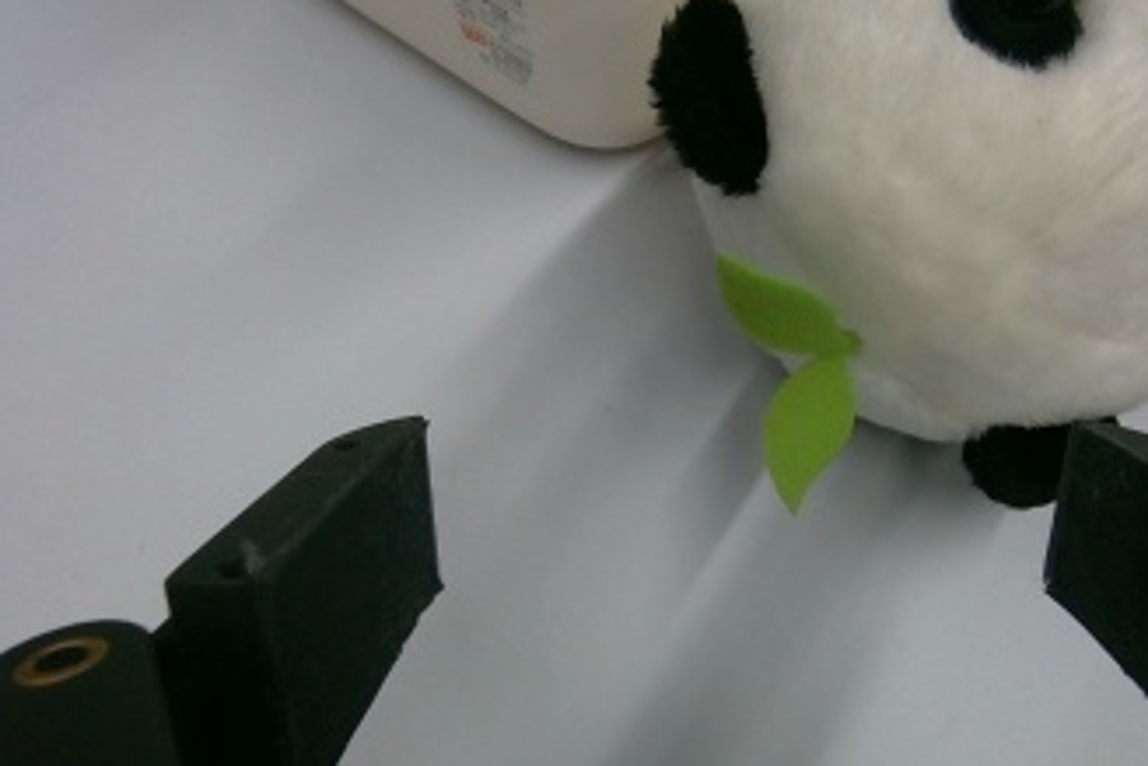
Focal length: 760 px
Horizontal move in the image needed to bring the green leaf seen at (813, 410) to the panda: right.
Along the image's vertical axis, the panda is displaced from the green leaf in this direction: up.
